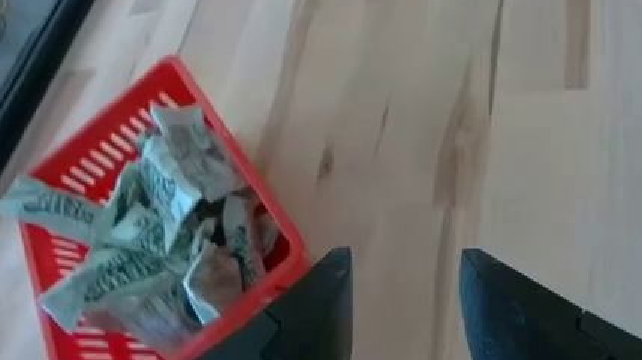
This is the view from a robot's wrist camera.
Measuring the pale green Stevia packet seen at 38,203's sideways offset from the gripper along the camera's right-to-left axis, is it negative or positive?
positive

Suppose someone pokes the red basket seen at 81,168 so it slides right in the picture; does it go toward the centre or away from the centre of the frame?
toward the centre

